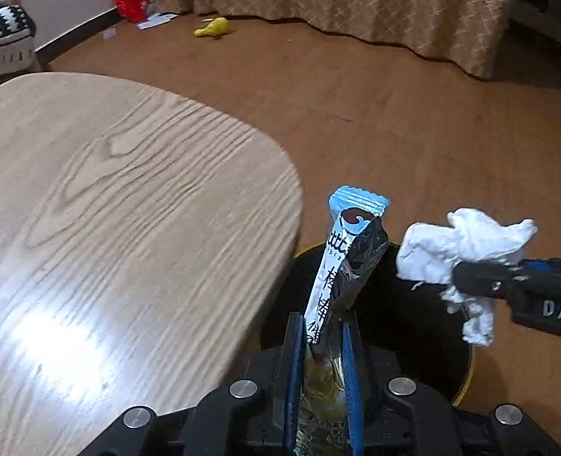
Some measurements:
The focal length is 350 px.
Determine whether the point at (168, 8) is located at a distance greater than 300 centimeters from the camera. Reply YES or NO.
NO
I wonder if the point at (79, 408) is further away from the camera than the point at (444, 51). Reply YES or NO.
NO
distance camera the point at (148, 377)
13.2 centimeters
